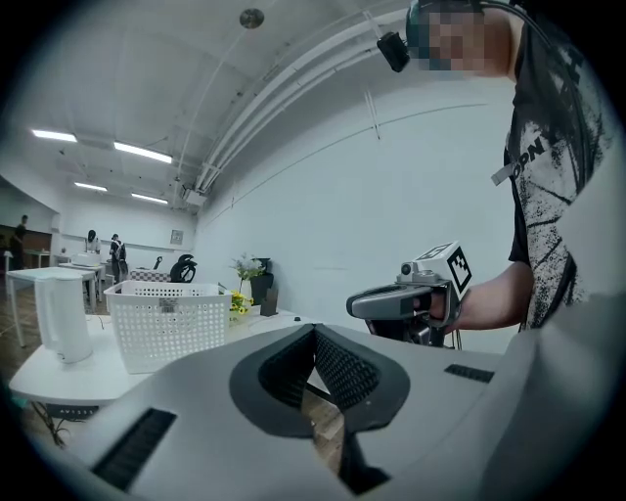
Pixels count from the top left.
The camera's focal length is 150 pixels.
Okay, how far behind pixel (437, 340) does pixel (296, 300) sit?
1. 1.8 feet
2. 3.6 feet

2.

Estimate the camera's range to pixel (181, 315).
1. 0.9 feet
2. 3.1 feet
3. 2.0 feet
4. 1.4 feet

1.

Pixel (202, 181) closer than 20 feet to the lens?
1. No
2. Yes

2.

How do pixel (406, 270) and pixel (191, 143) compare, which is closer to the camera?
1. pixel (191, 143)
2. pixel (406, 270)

2.

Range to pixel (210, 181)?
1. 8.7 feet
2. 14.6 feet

1.

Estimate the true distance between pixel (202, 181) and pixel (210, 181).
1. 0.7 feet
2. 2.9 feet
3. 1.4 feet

3.

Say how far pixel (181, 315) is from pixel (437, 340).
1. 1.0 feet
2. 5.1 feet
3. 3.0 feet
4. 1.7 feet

4.

